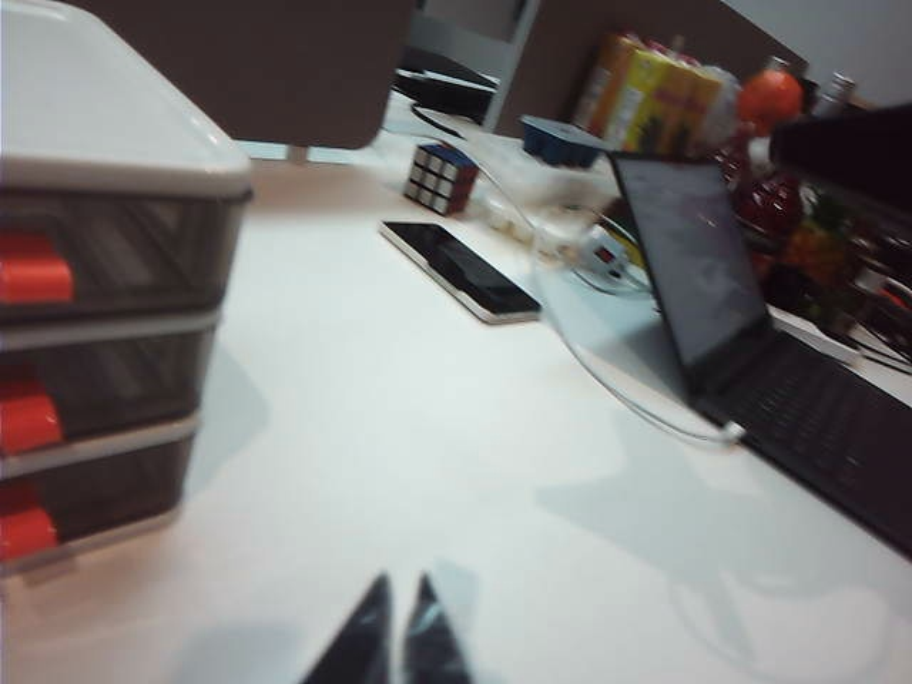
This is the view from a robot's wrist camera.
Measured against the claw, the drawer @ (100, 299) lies left.
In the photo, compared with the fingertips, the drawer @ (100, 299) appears higher.
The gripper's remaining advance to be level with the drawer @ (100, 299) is 4in.
